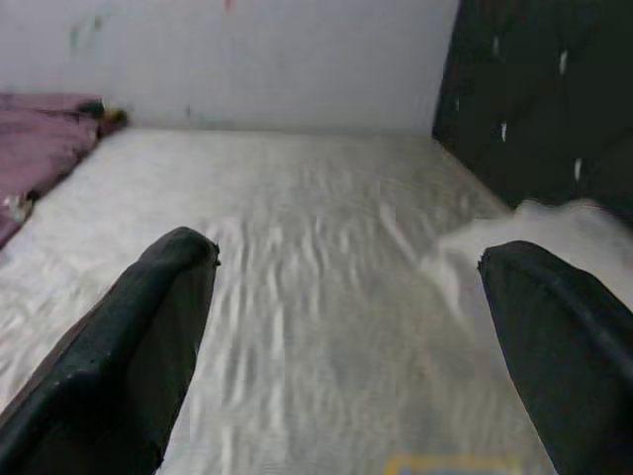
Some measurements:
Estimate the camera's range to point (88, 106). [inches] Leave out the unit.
47.6
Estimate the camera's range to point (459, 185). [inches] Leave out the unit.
44.0
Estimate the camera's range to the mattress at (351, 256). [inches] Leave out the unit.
31.9
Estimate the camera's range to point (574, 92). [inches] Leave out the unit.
31.7
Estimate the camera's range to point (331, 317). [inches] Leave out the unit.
26.1
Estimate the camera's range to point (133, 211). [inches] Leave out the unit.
35.5
